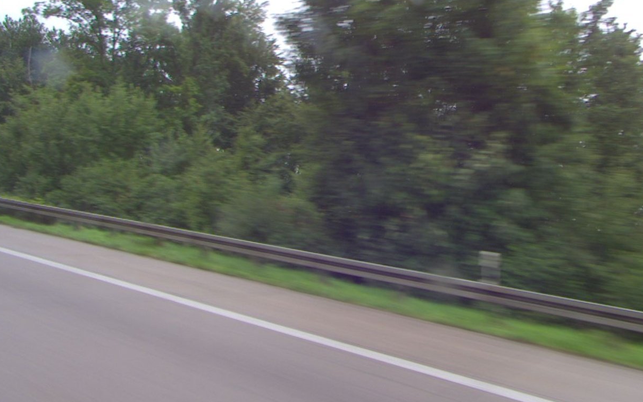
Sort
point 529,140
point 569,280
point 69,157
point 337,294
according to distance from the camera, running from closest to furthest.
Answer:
point 337,294 → point 569,280 → point 529,140 → point 69,157

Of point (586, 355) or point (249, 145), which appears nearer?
point (586, 355)

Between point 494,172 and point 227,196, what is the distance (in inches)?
422

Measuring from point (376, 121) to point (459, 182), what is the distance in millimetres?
3366

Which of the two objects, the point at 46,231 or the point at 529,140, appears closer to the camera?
the point at 529,140

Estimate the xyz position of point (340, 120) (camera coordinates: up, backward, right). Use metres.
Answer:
(2.24, -15.39, 0.57)

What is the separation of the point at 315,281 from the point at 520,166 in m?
6.75

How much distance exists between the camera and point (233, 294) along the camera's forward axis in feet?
31.3

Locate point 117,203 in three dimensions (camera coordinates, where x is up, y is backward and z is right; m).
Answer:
(-0.12, -23.09, -8.44)

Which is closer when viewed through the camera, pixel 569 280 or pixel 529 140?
pixel 569 280

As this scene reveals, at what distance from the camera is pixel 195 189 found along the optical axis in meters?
20.0

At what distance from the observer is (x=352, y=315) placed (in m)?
8.64

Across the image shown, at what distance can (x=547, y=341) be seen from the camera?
25.9ft

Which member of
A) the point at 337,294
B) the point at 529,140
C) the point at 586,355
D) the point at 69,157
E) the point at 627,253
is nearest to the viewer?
the point at 586,355

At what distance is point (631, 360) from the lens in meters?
7.22

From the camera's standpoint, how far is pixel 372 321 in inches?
328

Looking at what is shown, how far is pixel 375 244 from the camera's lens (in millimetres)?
13678

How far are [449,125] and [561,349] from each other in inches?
264

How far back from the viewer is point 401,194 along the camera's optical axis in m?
13.3

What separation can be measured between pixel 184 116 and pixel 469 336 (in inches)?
1509

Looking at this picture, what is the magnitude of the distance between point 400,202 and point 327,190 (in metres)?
2.94

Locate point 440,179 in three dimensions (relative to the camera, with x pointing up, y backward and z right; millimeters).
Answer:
(511, -12634, 2913)

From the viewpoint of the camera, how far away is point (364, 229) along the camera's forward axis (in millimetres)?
14048
